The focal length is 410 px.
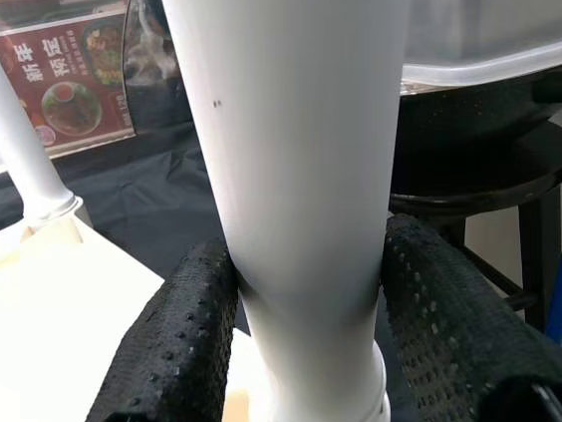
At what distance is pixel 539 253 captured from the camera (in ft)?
1.749

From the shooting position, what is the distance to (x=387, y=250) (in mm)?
85

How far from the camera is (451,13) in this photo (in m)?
0.322

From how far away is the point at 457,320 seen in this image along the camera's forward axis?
0.201 feet

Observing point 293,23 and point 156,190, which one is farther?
point 156,190

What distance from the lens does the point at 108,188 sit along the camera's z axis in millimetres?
503

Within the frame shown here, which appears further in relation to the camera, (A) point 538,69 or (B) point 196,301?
(A) point 538,69

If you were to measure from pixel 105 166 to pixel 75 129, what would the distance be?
0.650 ft

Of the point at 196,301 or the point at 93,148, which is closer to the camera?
the point at 196,301

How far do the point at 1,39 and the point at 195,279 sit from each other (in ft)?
2.496

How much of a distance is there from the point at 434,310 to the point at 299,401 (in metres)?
0.050

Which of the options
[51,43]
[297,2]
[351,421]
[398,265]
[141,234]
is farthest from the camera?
[51,43]

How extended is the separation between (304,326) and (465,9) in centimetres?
32.6

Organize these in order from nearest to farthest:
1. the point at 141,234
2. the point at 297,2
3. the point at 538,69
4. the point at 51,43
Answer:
1. the point at 297,2
2. the point at 538,69
3. the point at 141,234
4. the point at 51,43

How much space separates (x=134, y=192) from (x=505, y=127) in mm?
411

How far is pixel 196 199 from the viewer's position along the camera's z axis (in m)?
0.434

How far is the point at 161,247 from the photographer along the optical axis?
1.208ft

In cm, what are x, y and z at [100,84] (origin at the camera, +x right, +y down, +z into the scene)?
(-31.3, -21.9, 69.3)

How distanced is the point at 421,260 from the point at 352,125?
2.9 cm

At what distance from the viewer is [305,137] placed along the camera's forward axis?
63 mm

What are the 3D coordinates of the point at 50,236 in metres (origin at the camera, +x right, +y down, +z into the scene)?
(-0.197, 0.022, 0.342)

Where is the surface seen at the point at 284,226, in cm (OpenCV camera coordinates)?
(0.1, 0.3, 7.1)

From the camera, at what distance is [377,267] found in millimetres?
85
